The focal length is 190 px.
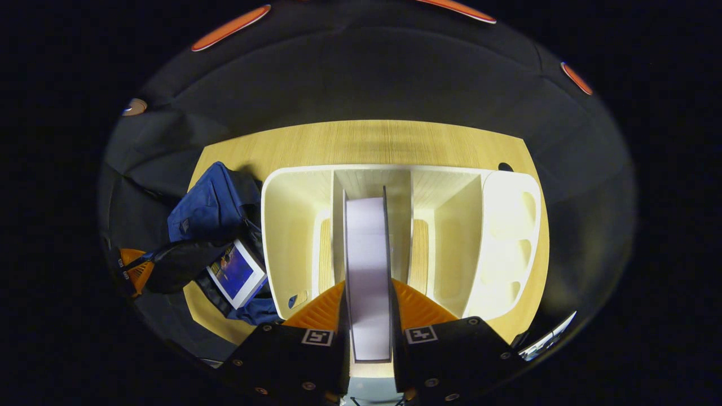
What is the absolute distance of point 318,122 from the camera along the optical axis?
416 millimetres

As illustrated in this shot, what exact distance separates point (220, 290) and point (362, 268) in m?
0.38

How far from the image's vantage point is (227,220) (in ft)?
0.96

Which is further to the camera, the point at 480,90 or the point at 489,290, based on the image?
the point at 480,90

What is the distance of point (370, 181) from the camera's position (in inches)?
8.26

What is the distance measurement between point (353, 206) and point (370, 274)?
2.52 inches

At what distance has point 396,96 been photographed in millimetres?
285

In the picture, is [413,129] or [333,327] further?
[413,129]

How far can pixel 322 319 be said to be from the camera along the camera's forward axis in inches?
3.41

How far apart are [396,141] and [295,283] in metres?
0.41

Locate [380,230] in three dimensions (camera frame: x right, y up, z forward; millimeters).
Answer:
(14, -21, 143)

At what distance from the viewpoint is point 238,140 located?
441 mm

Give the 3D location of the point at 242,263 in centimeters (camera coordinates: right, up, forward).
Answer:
(-23.5, -12.5, 28.6)

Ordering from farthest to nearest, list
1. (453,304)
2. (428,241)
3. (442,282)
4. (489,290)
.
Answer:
(428,241) > (442,282) > (453,304) > (489,290)

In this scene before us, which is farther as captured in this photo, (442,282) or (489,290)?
(442,282)

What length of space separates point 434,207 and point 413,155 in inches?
6.65

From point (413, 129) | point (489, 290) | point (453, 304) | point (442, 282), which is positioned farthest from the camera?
point (413, 129)

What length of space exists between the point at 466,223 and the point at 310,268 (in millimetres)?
288

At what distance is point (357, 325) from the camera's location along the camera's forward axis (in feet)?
0.38

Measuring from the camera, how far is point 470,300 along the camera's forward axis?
16.1cm

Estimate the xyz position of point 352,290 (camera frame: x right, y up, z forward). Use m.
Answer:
(-0.007, -0.072, 0.127)

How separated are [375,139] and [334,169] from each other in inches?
10.77

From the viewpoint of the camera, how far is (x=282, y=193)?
0.754 ft
